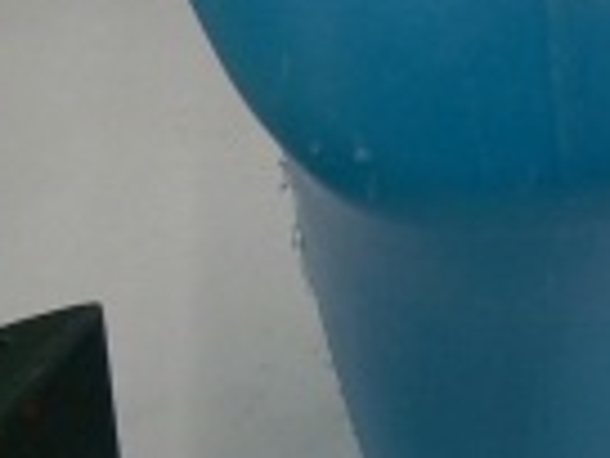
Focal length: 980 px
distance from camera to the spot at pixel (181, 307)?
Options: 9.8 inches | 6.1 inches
9.8 inches
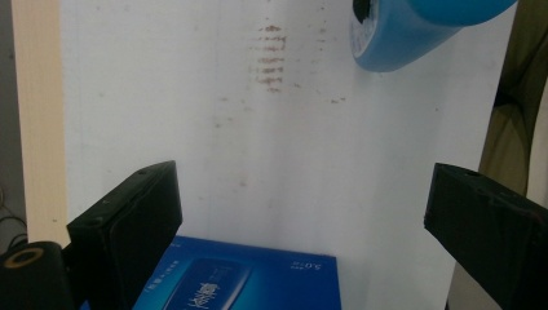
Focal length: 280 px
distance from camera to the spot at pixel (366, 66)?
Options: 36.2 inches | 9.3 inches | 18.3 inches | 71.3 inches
9.3 inches
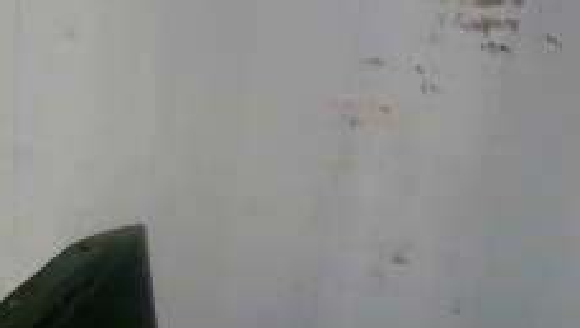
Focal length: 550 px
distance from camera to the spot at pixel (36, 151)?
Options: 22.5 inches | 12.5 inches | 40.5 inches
12.5 inches
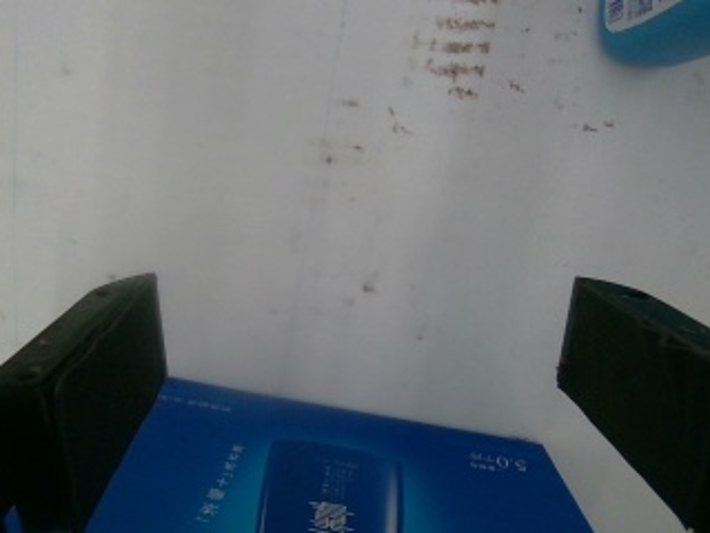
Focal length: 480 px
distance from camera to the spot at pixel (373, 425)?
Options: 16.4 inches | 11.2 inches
11.2 inches
